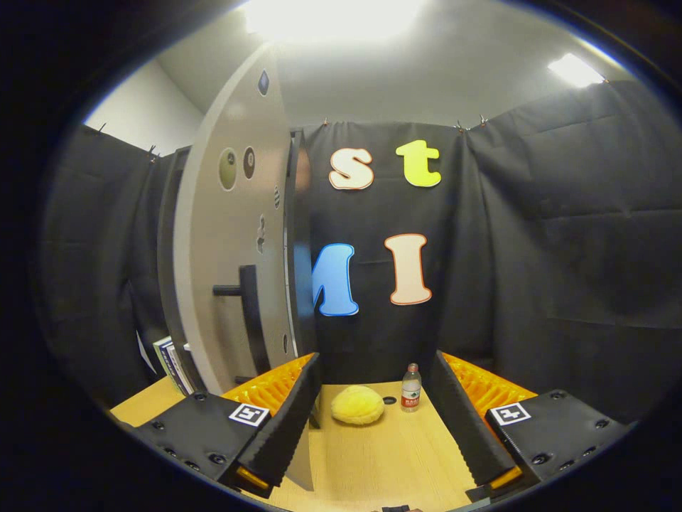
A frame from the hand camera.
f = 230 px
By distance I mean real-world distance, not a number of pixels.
dist the point at (x=441, y=176) to the point at (x=457, y=110)? Roughly 59.0 centimetres.
Let me know the depth of the point at (x=489, y=350). Roughly 78.8 centimetres.
Order the point at (x=437, y=414) and the point at (x=374, y=129) by distance to the camera: which is closest? The point at (x=437, y=414).
Can you see whether the point at (x=457, y=110) or the point at (x=507, y=208) is farther from the camera? The point at (x=457, y=110).
